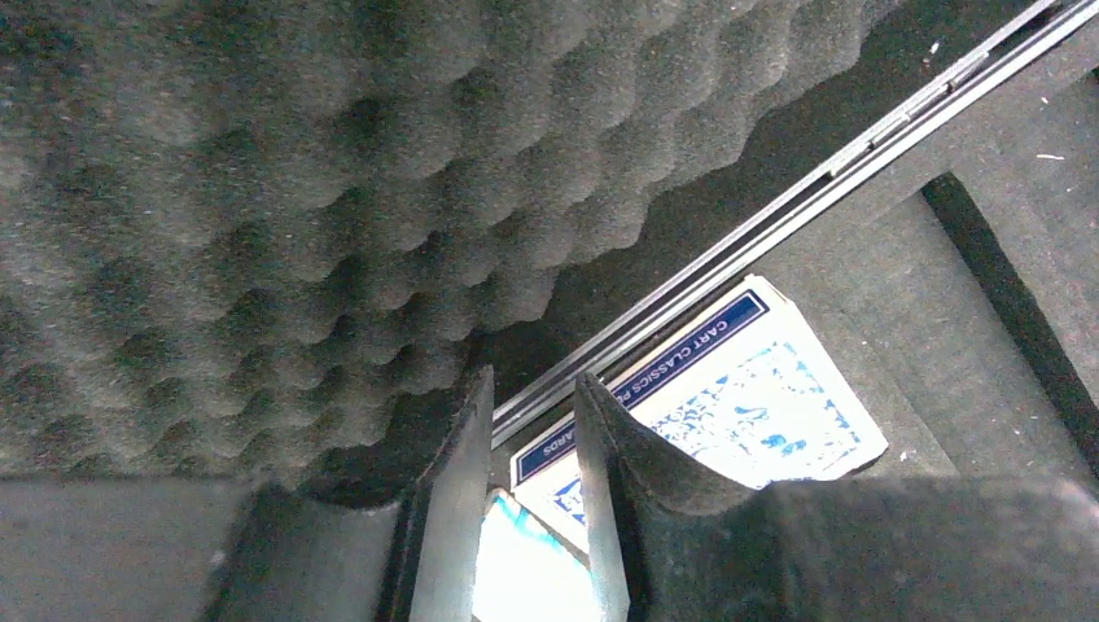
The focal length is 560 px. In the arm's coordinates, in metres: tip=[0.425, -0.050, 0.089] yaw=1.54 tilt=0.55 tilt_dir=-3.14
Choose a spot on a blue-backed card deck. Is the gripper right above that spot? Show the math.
Blue-backed card deck: at (738, 389)
Going straight down, the gripper lands at: (532, 363)
Error right in the picture: about 0.058 m
Error up in the picture: about -0.004 m
Picture right, in the arm's axes = (cos(yaw), sin(yaw)) = (cos(1.54), sin(1.54)) = (0.031, 1.000)
Picture up, in the arm's axes = (-sin(yaw), cos(yaw)) = (-1.000, 0.031)
Move = error right * picture right + error up * picture up = 0.058 * (0.031, 1.000) + (-0.004) * (-1.000, 0.031) = (0.006, 0.058) m
Target = tip + move = (0.425, -0.050) + (0.006, 0.058) = (0.431, 0.008) m
Length of the move = sqrt(0.006^2 + 0.058^2) = 0.058 m
Lined up (within 0.02 m)? 0.058 >= 0.02, so no
